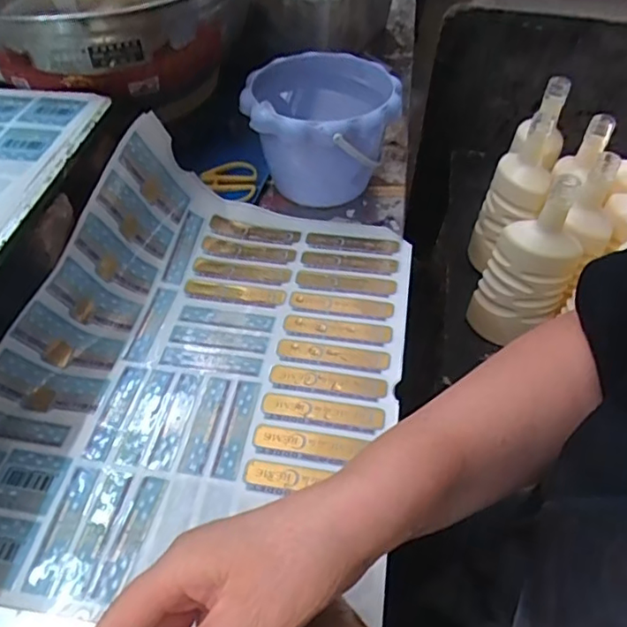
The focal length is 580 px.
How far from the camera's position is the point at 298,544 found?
10.05 inches

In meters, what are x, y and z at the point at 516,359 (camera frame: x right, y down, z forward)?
(0.118, 0.027, 0.338)

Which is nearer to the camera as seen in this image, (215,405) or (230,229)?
(215,405)

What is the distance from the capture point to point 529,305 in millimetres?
774

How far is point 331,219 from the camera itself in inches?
24.04

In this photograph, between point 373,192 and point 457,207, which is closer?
point 373,192

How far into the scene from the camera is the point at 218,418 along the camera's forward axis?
444mm

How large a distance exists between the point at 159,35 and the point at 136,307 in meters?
0.245

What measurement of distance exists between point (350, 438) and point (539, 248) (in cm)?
40.9

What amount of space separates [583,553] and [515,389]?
0.357 feet

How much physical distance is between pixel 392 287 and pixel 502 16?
0.882 m

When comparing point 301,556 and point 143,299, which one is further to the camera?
point 143,299

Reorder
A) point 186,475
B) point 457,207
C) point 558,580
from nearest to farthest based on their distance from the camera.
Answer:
point 558,580 → point 186,475 → point 457,207

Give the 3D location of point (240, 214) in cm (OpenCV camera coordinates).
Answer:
(-7.6, -10.3, 60.4)

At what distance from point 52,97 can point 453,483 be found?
455 millimetres

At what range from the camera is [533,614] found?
9.42 inches

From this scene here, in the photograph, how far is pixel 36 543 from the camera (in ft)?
1.259

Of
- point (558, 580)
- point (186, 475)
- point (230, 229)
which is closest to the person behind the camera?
point (558, 580)

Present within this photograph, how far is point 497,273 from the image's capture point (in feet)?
2.542

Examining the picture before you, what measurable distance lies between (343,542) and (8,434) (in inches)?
11.83

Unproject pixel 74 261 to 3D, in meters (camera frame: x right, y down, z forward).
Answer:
(-0.193, -0.042, 0.469)

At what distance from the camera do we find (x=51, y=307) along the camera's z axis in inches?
18.23

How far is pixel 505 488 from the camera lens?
0.338 meters
